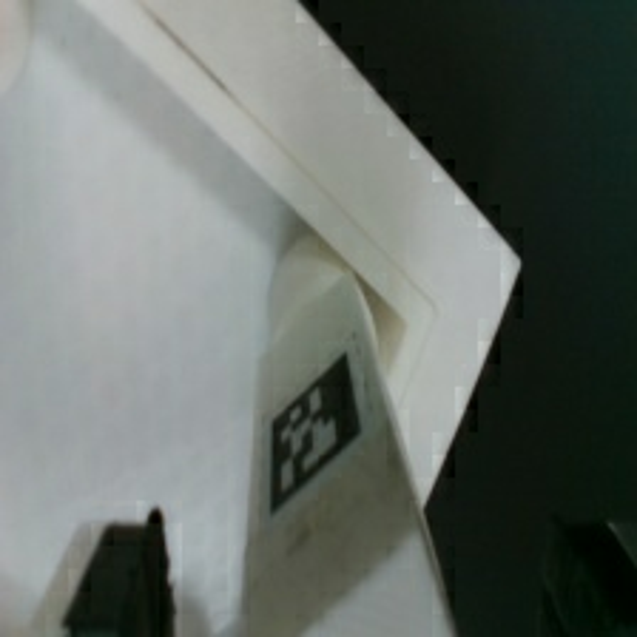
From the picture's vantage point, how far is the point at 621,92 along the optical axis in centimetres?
17.2

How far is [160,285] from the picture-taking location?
153 millimetres

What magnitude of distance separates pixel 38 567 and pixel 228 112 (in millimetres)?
123

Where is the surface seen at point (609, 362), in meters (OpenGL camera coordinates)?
(0.124, -0.012, -0.195)

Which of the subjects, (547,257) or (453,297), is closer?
(453,297)

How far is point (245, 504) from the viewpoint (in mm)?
175

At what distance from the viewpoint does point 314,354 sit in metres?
0.113

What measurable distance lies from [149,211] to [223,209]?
0.024 metres

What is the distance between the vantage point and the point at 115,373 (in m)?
0.157

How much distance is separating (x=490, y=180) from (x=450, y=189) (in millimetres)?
41

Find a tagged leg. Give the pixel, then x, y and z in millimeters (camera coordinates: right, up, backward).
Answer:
(328, 427), at (1, -13, -93)

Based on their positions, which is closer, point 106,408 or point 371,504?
point 371,504

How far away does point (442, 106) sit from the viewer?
16.1 centimetres

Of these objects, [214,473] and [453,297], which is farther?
[214,473]

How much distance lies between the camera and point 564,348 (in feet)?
0.622

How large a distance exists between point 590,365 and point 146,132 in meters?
0.183

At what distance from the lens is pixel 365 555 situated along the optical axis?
0.230 feet

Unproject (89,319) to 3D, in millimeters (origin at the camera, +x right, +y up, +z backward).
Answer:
(-78, -1, -151)
